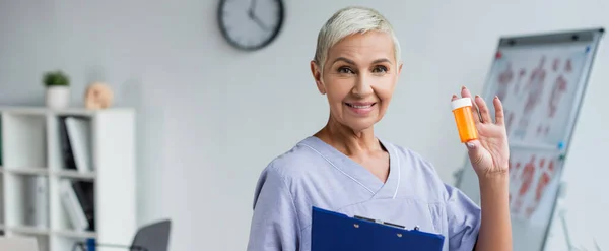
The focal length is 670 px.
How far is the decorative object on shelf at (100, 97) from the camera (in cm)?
342.0
